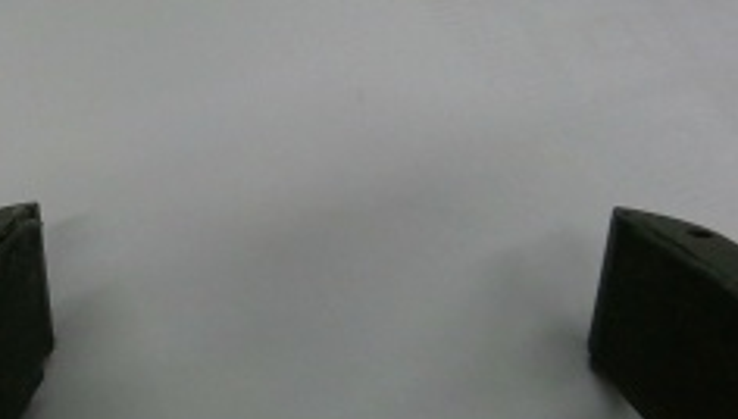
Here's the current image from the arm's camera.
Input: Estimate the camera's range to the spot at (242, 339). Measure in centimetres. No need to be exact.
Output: ~11 centimetres
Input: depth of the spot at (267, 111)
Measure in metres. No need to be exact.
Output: ~0.13 metres
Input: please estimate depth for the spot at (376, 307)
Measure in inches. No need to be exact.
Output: ~4 inches
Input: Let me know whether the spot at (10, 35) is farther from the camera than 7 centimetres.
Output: yes
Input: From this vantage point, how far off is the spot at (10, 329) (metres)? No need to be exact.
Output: ~0.08 metres
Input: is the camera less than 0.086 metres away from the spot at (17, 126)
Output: no
